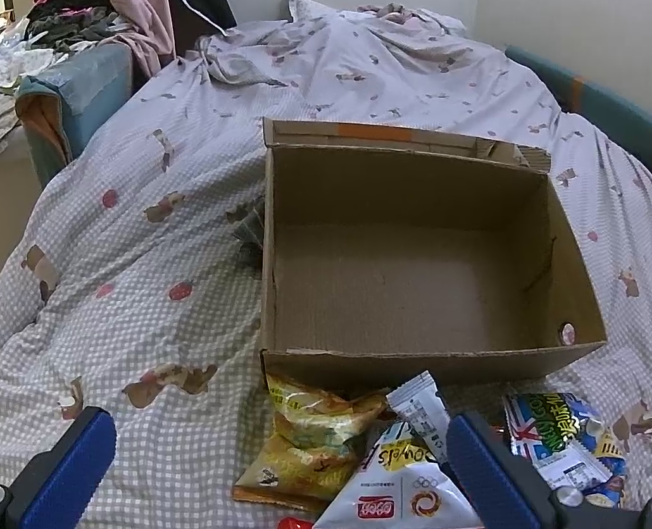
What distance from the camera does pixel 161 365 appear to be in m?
0.33

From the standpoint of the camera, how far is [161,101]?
67.0 cm

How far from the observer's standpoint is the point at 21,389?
0.917 ft

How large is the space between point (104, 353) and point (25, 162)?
0.47 m

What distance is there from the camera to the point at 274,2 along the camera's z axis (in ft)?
4.43

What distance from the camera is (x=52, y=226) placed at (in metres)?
0.40

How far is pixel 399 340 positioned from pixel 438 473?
0.17 m

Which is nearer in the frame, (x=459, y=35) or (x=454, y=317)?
(x=454, y=317)

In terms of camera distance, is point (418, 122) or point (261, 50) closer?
point (418, 122)

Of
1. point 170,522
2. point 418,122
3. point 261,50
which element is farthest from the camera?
point 261,50

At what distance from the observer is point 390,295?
0.41 meters

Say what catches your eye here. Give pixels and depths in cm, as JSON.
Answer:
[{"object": "blue flag-print packet", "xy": [563, 433], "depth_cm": 26.3}, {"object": "clothes-piled chair", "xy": [11, 68], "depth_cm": 53.9}, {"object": "white triangular packet", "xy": [404, 483], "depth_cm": 22.2}, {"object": "yellow packet", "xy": [309, 445], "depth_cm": 26.4}]

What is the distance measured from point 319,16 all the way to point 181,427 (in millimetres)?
1405

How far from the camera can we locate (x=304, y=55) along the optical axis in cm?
106.7

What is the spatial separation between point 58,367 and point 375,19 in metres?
1.50

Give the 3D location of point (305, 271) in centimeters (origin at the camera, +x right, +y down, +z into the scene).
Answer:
(-2.2, 0.8, 41.7)

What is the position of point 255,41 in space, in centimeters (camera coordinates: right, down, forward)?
(-21.2, -75.4, 113.9)

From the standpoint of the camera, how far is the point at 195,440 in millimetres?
275
